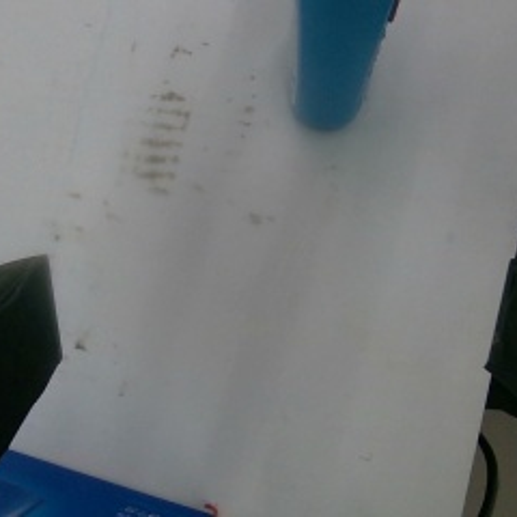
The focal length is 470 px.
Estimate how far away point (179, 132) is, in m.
0.321
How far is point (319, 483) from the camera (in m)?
0.289
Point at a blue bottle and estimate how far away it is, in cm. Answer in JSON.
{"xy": [341, 24], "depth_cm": 19.8}
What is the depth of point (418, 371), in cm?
28.8
